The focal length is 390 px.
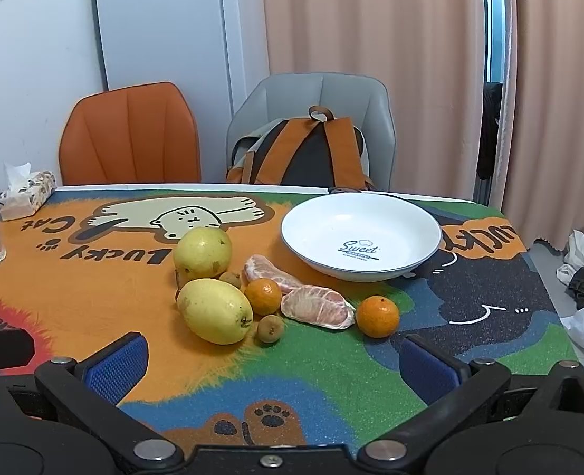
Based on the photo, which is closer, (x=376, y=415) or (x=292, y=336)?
(x=376, y=415)

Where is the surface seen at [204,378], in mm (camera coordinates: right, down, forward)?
(-79, 129, 338)

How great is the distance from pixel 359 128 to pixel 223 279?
67.6 centimetres

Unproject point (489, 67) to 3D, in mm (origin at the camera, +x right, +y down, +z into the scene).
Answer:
(923, -786, 1537)

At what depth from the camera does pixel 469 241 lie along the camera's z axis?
52.6cm

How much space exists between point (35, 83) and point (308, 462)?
1.298m

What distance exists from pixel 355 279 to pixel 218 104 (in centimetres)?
102.1

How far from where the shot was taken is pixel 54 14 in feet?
3.149

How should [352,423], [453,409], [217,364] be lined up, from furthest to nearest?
1. [217,364]
2. [352,423]
3. [453,409]

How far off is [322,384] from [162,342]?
0.552 ft

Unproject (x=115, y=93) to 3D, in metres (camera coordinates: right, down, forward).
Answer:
(-0.609, -0.504, 1.205)

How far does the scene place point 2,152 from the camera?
86.4cm

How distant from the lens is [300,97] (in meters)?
1.054

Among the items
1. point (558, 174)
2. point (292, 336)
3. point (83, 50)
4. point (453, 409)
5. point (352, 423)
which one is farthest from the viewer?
point (558, 174)

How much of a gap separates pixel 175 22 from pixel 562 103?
64.51 inches

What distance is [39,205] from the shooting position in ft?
2.293

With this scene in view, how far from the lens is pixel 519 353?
33.8 centimetres

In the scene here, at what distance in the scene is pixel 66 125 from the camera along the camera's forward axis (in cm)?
112.4

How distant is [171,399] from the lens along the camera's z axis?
316mm

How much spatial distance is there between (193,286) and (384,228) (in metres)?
0.292

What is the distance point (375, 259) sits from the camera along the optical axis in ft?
1.608

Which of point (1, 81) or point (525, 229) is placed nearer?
point (1, 81)
